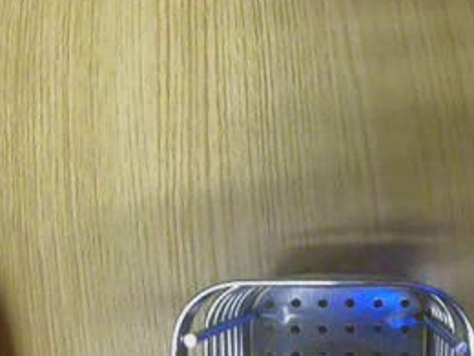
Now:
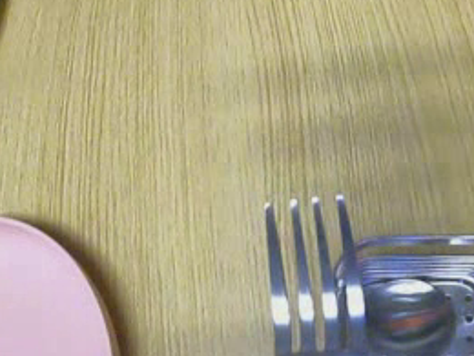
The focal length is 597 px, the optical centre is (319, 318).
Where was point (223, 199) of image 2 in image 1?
[110, 163]
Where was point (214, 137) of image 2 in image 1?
[101, 87]
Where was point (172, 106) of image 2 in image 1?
[56, 50]
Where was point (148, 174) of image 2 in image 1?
[27, 136]
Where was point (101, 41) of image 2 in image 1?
out of view
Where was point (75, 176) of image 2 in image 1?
out of view
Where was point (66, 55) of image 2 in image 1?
out of view
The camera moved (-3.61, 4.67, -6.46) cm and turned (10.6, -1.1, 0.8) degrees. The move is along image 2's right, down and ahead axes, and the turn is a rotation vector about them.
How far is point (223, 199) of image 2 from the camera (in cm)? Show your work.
Same point in image 1: (110, 163)
Lens distortion: too large to triangulate
Depth ≈ 32.8 cm
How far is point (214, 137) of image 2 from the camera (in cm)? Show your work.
Same point in image 1: (101, 87)
Lens distortion: too large to triangulate
Depth ≈ 33.1 cm
